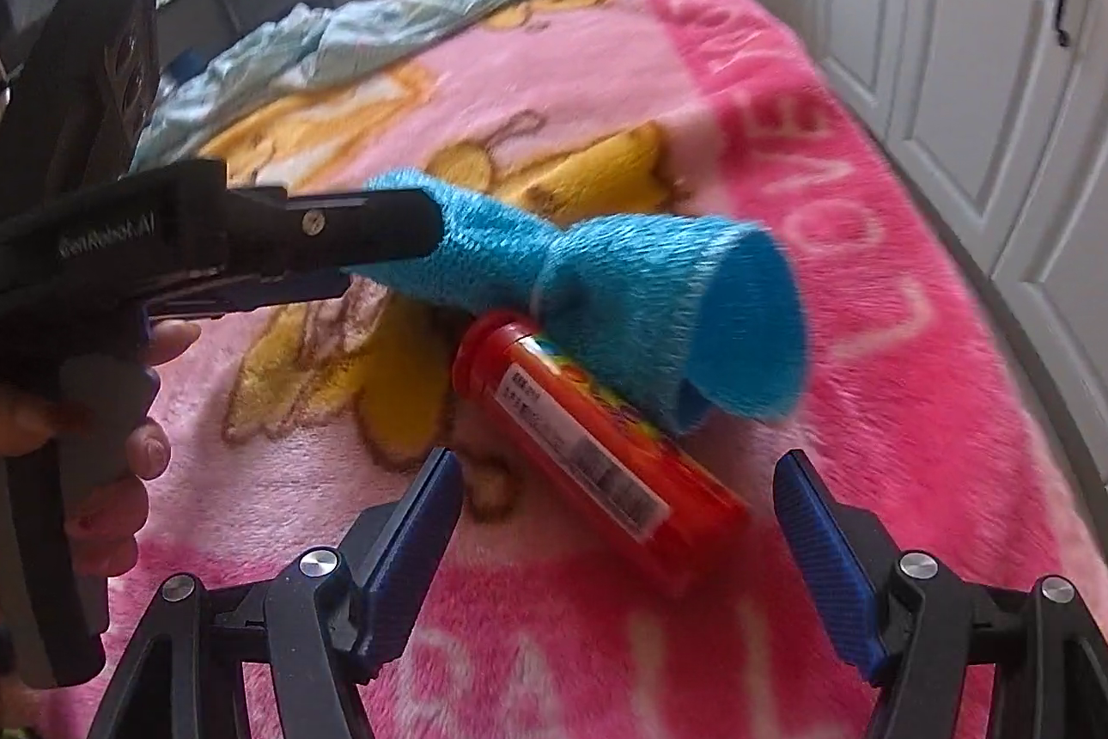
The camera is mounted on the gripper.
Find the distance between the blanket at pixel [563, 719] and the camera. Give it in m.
Somewhere near 0.106 m.
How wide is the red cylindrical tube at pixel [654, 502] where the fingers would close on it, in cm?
It's about 2.7 cm across.
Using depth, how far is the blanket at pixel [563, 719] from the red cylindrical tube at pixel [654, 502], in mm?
roughly 66 mm
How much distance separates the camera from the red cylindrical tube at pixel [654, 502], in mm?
Approximately 111 mm.
